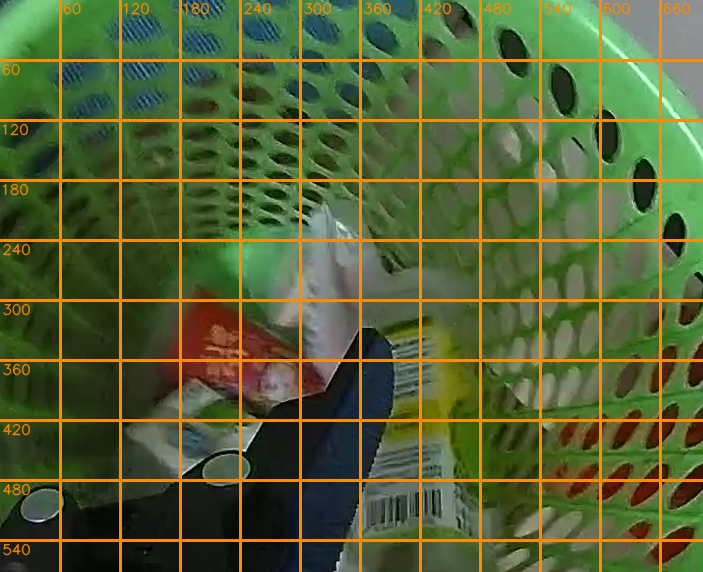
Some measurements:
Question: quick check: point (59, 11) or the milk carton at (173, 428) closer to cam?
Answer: point (59, 11)

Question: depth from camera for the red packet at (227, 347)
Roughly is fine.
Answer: about 316 millimeters

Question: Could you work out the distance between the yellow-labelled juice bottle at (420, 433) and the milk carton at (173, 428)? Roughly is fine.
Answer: about 99 millimeters

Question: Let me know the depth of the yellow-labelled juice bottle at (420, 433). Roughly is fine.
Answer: about 256 millimeters

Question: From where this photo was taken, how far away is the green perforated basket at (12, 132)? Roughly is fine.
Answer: about 169 millimeters

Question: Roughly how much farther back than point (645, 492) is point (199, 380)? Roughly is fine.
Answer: about 82 millimeters

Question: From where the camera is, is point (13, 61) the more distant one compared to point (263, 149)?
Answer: no

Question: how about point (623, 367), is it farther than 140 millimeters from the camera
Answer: yes

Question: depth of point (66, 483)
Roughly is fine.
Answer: about 216 millimeters

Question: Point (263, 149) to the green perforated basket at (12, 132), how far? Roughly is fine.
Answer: about 148 millimeters

